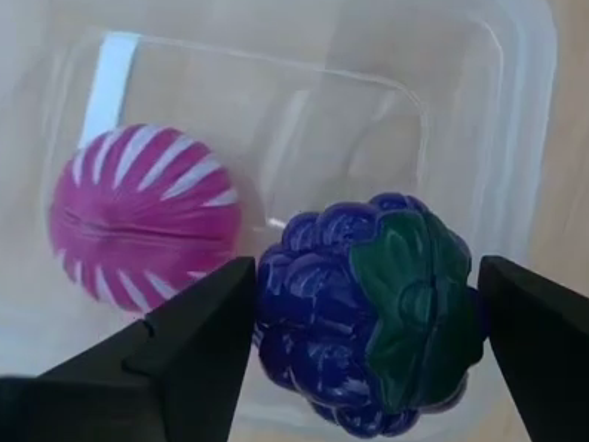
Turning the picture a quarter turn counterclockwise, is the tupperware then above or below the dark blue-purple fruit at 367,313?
Above.
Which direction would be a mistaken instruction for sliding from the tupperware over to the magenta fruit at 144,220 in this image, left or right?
Right.
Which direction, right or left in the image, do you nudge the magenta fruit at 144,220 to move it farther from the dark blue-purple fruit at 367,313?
Left.
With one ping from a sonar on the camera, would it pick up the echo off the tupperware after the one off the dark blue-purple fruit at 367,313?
Yes.
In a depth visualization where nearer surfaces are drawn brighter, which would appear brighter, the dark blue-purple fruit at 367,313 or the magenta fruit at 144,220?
The dark blue-purple fruit.
